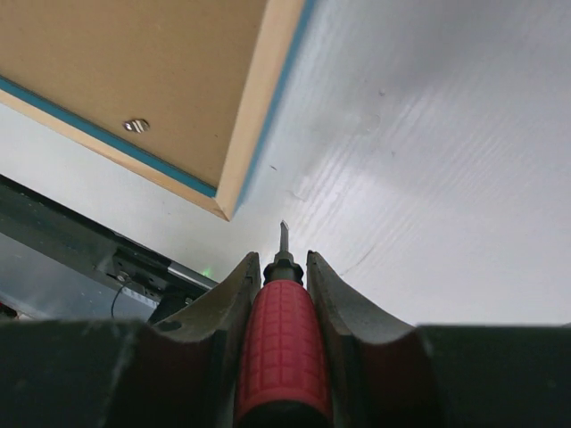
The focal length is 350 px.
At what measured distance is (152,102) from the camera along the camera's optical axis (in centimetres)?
22.4

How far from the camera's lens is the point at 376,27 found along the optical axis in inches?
5.94

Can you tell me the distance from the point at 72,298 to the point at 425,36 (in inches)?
24.94

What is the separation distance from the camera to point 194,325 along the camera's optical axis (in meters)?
0.074

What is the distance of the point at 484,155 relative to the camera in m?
0.175

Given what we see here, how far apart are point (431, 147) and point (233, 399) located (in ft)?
0.513

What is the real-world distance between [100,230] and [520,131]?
383 millimetres

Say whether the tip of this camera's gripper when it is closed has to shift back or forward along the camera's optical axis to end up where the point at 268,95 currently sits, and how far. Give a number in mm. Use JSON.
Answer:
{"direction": "forward", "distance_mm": 39}

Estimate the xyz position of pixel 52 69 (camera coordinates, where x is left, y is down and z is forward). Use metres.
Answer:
(0.159, -0.101, 0.233)

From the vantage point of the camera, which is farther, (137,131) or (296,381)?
(137,131)

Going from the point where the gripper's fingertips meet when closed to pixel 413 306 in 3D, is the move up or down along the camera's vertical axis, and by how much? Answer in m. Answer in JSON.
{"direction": "down", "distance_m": 0.054}

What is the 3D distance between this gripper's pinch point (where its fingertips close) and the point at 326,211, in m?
0.098

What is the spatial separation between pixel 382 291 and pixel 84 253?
360 millimetres

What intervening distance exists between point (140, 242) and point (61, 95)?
16.4 centimetres

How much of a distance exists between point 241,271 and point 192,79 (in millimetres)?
135

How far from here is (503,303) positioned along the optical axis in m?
0.248

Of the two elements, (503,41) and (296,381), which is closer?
(296,381)

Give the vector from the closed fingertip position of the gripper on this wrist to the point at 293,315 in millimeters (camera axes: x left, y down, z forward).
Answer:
(-3, 9, -52)

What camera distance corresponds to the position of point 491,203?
0.193 meters

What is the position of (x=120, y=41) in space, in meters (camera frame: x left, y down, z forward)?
(0.096, -0.103, 0.199)

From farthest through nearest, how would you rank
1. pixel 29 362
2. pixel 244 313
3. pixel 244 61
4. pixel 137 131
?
pixel 137 131 → pixel 244 61 → pixel 244 313 → pixel 29 362

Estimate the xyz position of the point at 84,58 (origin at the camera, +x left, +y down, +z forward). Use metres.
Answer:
(0.127, -0.101, 0.217)

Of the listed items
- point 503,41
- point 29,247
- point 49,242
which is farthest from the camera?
point 29,247

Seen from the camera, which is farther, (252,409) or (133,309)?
(133,309)

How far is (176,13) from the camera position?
6.96 inches

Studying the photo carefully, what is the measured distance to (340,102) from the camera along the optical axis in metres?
0.181

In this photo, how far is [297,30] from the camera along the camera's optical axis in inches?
6.50
